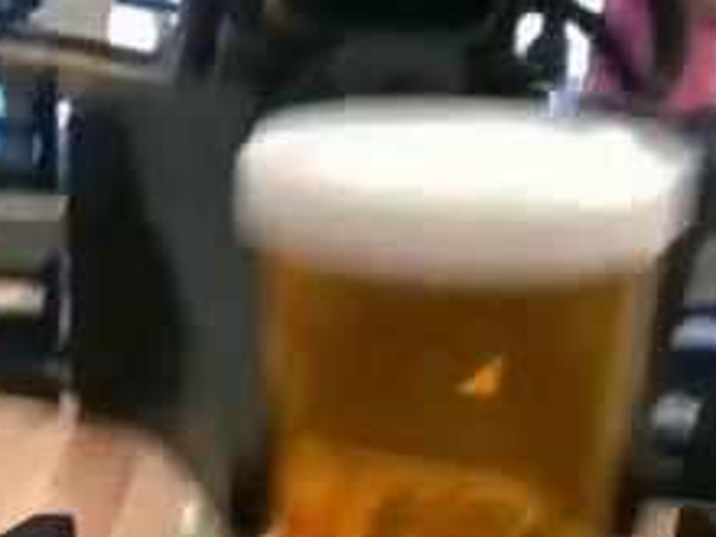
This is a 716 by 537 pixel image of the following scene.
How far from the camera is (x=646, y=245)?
0.339ft

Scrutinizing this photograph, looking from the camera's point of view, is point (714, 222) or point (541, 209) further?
point (714, 222)

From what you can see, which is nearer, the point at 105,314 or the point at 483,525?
the point at 483,525

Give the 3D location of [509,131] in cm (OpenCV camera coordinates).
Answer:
(1.6, -1.5, 11.9)

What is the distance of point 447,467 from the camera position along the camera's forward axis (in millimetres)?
106

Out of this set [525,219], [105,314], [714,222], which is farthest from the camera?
[714,222]

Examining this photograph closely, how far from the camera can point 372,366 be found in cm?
10.3

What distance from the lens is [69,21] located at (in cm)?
212.3

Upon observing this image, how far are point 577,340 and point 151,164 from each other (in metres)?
0.079

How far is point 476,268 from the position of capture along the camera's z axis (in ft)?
0.320

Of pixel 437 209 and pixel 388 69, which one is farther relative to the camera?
pixel 388 69

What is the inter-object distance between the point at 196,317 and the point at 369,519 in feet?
0.152

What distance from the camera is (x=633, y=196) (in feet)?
0.337

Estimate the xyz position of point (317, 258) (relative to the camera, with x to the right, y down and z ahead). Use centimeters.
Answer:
(-0.4, -0.1, 10.1)

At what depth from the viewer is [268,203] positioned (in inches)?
4.13

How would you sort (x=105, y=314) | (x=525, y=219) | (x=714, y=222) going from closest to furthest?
(x=525, y=219), (x=105, y=314), (x=714, y=222)

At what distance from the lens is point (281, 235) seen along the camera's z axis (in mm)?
103

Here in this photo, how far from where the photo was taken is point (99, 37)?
6.960 ft

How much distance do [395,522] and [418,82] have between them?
0.101 m

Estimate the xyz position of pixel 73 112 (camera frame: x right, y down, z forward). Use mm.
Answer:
(-46, -25, 170)

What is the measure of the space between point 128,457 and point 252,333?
50.3 cm

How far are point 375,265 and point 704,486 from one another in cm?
65.7

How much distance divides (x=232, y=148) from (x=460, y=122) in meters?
0.050
